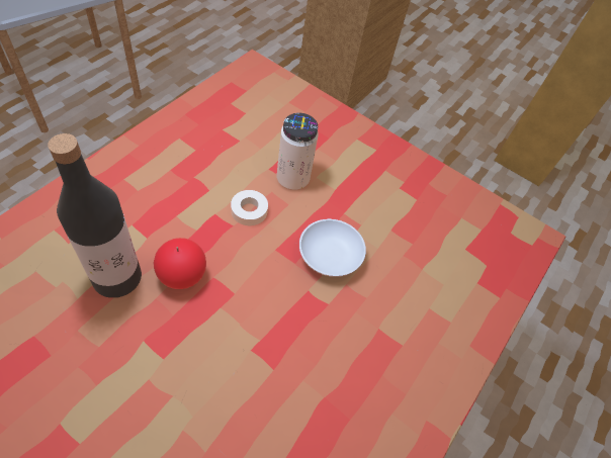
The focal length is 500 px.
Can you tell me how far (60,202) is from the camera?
1.992 feet

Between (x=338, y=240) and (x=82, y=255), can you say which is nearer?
(x=82, y=255)

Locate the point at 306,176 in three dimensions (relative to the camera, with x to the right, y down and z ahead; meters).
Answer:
(0.001, -0.096, 0.903)

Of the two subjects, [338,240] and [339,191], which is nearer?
[338,240]

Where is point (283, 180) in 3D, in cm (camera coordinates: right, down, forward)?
(-4.0, -8.9, 91.0)

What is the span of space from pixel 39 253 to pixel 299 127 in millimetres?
468

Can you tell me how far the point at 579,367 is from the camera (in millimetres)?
1574

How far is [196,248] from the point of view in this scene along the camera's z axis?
76.0 centimetres

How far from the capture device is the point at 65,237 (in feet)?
2.679

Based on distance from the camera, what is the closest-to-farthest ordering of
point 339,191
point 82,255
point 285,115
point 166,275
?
point 82,255 → point 166,275 → point 339,191 → point 285,115

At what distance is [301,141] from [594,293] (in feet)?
4.641

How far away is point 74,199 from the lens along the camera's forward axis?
590 millimetres

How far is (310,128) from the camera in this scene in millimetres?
826

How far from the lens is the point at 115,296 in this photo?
30.08 inches

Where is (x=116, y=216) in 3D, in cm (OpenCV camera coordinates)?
(-24.4, -1.6, 63.8)

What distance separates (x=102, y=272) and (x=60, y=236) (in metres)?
0.174

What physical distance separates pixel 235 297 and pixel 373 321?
0.738 feet

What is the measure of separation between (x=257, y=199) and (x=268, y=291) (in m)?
0.175

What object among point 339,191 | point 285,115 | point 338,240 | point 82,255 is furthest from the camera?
point 285,115

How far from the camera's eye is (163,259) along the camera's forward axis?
2.420 feet

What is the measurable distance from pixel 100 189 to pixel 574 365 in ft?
5.055

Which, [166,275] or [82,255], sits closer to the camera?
[82,255]

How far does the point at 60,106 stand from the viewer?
1949mm
